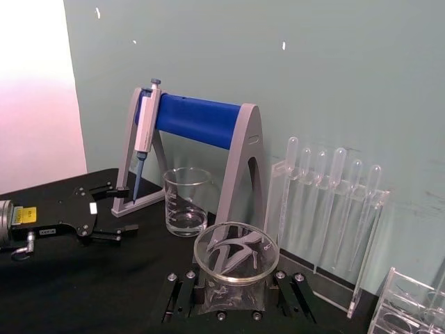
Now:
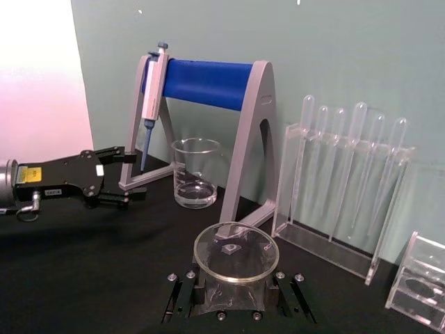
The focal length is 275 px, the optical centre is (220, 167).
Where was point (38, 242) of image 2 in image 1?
[30, 275]
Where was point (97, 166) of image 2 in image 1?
[91, 204]
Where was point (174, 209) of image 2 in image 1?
[165, 238]
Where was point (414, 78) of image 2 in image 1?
[388, 125]
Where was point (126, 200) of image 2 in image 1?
[118, 238]
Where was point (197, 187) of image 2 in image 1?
[188, 214]
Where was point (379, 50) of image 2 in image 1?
[358, 98]
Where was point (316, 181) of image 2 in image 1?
[302, 214]
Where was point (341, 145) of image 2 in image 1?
[323, 186]
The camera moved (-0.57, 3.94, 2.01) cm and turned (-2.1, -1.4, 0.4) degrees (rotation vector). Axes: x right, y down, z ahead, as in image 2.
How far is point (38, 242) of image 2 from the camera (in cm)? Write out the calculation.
Match in image 1: (30, 275)
Lens distortion: small
Without the rotation = (30, 275) rotated by (2.1, 1.4, -0.4) degrees = (43, 263)
Parallax in y = 263 - 242 = 21 px
Pixels from centre = 263 - 167 = 96 px
Depth = (focal length * move down - pixels from centre * move ahead) / parallax = (275 * 3.94 - 96 * 2.01) / 21 = (1083.5 - 192.96) / 21 = 890.54 / 21 = 42.4 cm
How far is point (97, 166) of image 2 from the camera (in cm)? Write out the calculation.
Match in image 1: (91, 204)
Lens distortion: small
Without the rotation = (91, 204) rotated by (2.1, 1.4, -0.4) degrees = (100, 194)
Parallax in y = 194 - 166 = 28 px
Pixels from centre = 194 - 167 = 27 px
Depth = (focal length * move down - pixels from centre * move ahead) / parallax = (275 * 3.94 - 27 * 2.01) / 28 = (1083.5 - 54.27) / 28 = 1029.23 / 28 = 36.8 cm
